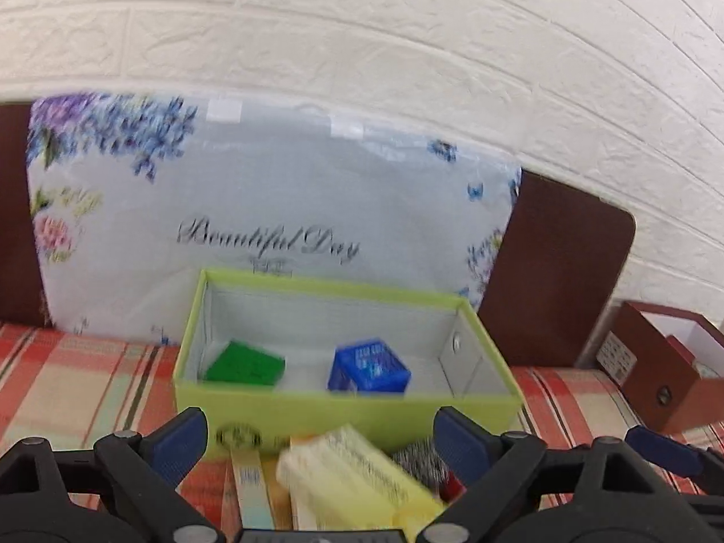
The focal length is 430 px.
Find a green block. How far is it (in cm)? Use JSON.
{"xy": [240, 364], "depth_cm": 39.4}
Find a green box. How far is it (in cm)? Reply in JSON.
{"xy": [298, 320], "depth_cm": 43.3}
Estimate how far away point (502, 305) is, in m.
0.461
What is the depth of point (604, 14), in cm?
29.8
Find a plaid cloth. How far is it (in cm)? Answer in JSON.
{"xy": [12, 382], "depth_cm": 33.2}
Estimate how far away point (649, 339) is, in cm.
44.3
